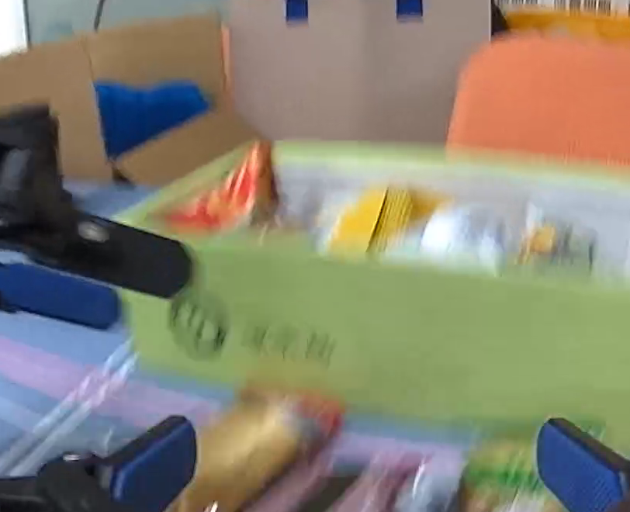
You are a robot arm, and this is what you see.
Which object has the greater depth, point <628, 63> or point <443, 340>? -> point <628, 63>
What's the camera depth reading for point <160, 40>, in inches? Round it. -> 37
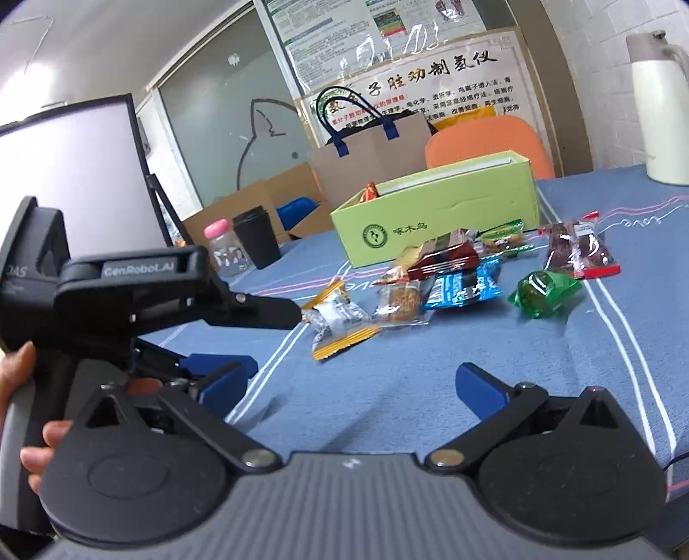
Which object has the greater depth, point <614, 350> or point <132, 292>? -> point <614, 350>
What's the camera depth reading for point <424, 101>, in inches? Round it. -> 42
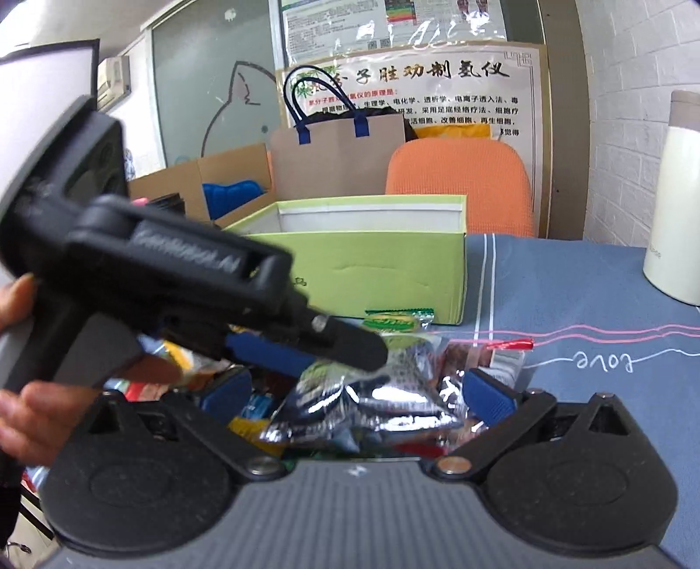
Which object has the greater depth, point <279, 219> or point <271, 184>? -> point <271, 184>
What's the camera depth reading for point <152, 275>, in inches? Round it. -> 4
